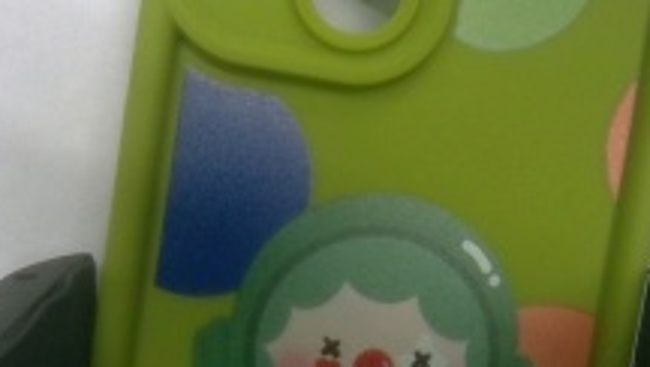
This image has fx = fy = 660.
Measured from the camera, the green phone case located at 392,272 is 91 mm away.
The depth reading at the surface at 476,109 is 93 mm.
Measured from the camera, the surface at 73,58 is 100 mm away.
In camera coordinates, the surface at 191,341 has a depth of 89 mm.
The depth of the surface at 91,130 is 100 mm.
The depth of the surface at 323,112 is 91 mm.
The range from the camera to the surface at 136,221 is 88 mm.
